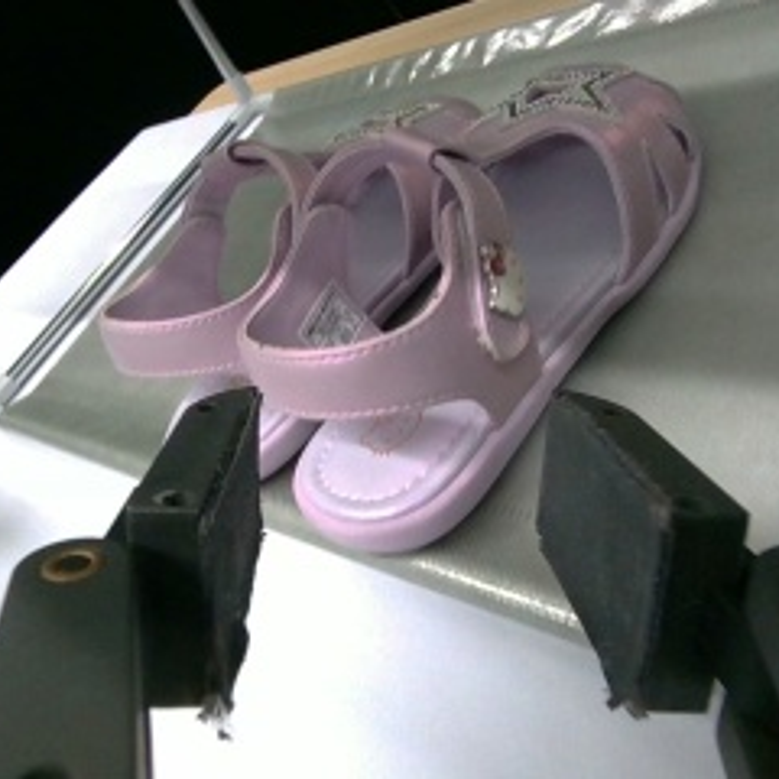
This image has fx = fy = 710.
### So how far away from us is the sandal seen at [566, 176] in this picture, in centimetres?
23.6 centimetres

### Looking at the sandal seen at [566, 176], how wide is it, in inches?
3.2 inches

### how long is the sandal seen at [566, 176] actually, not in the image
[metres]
0.153 metres

